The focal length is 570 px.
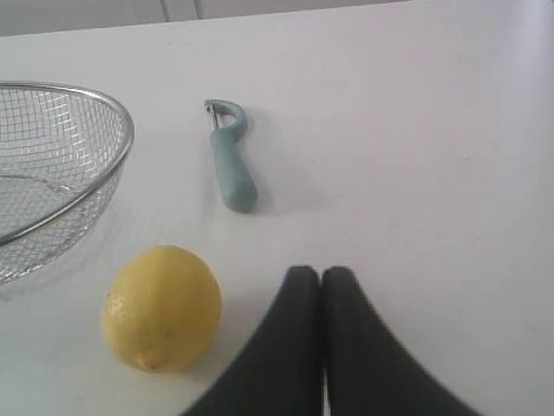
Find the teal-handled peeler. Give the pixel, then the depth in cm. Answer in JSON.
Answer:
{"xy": [229, 157], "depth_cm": 44.1}

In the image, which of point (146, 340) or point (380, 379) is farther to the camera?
point (146, 340)

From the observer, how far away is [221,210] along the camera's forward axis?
0.413m

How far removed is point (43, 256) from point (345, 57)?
35.8 cm

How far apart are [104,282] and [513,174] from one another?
0.938ft

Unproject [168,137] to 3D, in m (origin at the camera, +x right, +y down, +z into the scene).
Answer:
(-0.093, -0.061, 0.500)

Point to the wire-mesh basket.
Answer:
(113, 113)

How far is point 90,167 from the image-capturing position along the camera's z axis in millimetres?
448

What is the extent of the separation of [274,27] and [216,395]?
2.109ft

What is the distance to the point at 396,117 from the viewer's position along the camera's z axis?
0.482m

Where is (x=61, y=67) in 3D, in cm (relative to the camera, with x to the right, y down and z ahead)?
(-23.9, -15.7, 64.8)

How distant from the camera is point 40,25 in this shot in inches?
41.15

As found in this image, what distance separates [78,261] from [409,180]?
23.2 centimetres

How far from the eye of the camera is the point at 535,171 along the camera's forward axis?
404 mm

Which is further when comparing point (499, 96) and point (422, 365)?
point (499, 96)

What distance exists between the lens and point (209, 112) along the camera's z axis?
52.3cm

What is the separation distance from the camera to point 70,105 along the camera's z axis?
1.469 ft

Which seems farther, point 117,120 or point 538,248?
point 117,120

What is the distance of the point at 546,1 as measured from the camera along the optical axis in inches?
25.40

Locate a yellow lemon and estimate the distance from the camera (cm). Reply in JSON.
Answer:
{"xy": [161, 309], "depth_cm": 28.4}
